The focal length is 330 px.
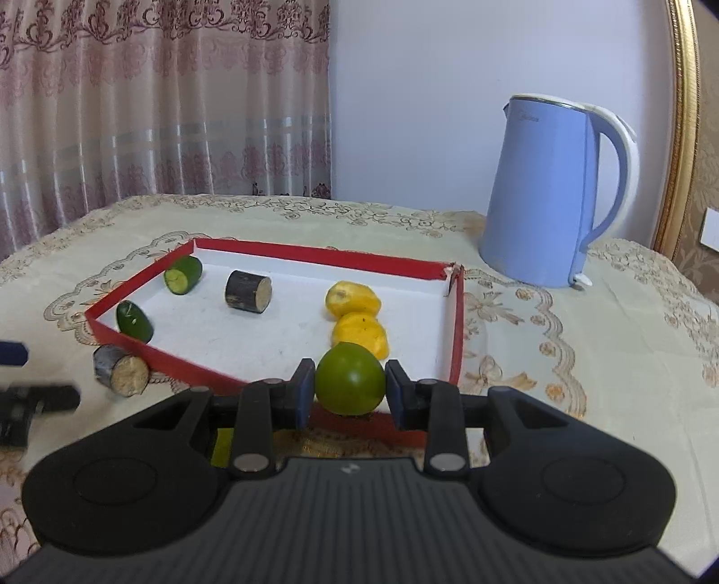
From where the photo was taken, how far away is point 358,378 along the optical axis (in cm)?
12.6

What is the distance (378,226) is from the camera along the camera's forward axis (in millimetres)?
527

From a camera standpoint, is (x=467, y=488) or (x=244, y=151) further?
(x=244, y=151)

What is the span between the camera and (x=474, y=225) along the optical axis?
53.5cm

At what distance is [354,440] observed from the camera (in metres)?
0.191

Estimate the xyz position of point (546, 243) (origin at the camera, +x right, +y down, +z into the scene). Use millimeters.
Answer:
(233, -51, 348)

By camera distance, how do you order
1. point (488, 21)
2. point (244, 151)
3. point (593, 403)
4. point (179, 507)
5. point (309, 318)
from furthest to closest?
point (244, 151)
point (488, 21)
point (309, 318)
point (593, 403)
point (179, 507)

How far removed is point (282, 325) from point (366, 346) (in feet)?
0.281

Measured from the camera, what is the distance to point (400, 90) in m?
1.063

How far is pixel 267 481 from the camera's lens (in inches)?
2.02

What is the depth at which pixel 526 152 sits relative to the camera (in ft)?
1.085

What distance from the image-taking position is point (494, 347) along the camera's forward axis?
0.266m

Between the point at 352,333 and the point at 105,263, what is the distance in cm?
40.5

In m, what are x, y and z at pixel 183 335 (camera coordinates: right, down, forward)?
(-0.149, 0.044, 0.271)

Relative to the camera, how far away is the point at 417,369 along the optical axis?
24.4 centimetres

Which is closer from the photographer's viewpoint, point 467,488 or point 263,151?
point 467,488

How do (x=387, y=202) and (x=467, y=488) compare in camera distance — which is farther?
(x=387, y=202)

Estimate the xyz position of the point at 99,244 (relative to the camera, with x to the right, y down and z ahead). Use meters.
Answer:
(-0.449, -0.075, 0.474)

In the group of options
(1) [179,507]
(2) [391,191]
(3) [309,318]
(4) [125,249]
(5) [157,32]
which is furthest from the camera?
(2) [391,191]

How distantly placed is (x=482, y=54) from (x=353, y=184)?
74.2cm

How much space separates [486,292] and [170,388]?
0.323 metres

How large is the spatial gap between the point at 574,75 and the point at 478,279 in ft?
2.902

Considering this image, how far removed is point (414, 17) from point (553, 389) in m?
1.232
